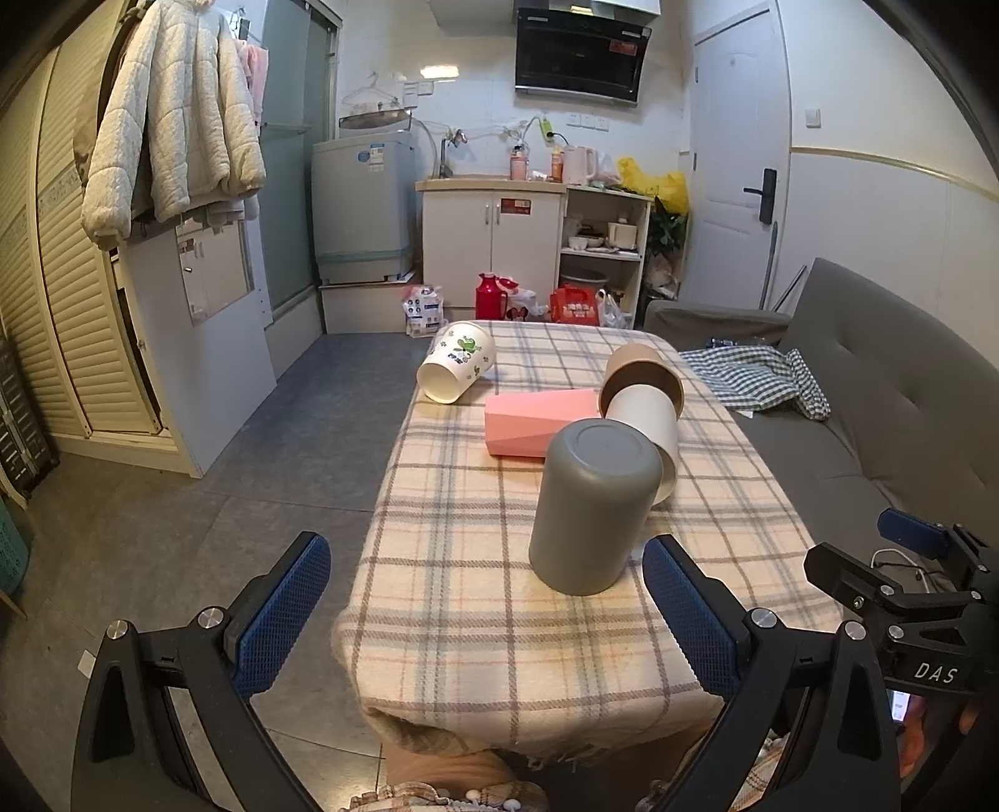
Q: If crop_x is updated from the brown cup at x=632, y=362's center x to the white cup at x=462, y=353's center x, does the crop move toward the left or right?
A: Left
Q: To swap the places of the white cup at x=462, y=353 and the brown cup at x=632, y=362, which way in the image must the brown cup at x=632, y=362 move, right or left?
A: Left
